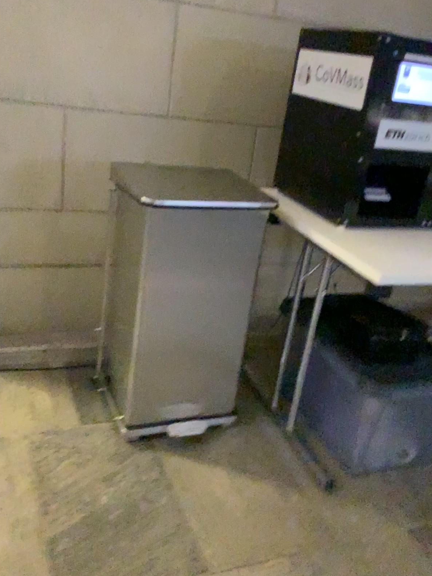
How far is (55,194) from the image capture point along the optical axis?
7.00 feet

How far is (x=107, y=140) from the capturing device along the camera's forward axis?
6.95 ft

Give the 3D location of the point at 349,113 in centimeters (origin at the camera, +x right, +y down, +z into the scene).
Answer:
(36, -48, 155)

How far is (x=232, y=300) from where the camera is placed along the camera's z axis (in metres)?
1.69

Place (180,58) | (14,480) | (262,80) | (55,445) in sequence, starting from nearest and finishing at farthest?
(14,480)
(55,445)
(180,58)
(262,80)

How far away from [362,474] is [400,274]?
71 centimetres

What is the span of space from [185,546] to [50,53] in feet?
5.22

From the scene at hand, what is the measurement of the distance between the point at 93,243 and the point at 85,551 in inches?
47.8

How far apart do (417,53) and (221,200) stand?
25.2 inches

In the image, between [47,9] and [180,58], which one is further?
[180,58]

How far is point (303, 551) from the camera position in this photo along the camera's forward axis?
148cm

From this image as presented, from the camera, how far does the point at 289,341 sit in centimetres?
198

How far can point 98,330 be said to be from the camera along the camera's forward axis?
2203mm

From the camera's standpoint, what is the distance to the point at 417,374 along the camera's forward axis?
5.73 feet

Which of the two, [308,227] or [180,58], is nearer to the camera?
[308,227]

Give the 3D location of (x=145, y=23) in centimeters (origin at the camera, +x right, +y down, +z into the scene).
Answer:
(-25, -93, 200)

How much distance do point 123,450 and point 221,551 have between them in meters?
0.44

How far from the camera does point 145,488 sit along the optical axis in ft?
5.24

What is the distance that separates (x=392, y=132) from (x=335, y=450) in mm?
949

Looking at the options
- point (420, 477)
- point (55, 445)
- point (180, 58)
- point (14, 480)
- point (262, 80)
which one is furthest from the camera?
point (262, 80)

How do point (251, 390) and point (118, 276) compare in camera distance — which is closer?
point (118, 276)

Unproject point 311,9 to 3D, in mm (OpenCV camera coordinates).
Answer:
(366, -1068, 2183)

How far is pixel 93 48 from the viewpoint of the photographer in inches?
77.7
